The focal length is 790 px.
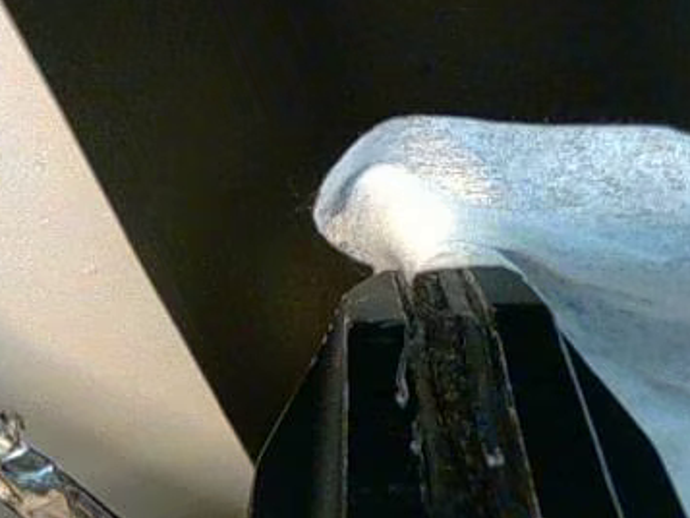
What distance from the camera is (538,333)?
0.259 ft

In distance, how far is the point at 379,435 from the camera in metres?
0.069

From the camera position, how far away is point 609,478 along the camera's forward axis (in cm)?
6.6

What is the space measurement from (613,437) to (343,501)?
0.025 meters

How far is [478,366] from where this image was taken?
7.4 centimetres

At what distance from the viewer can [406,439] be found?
6.9cm

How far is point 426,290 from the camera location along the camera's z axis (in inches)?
3.33

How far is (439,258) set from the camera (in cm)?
11.9

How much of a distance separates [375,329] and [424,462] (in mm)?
17

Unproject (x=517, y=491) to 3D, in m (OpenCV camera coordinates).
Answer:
(0.014, 0.019, 0.065)

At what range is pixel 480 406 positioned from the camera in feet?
0.233

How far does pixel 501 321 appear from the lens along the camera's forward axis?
0.080 meters

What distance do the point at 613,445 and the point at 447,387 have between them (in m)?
0.015

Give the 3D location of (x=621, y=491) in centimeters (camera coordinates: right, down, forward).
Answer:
(2.3, 1.9, 6.6)

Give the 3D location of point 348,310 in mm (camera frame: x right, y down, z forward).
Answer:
(0, 5, 84)
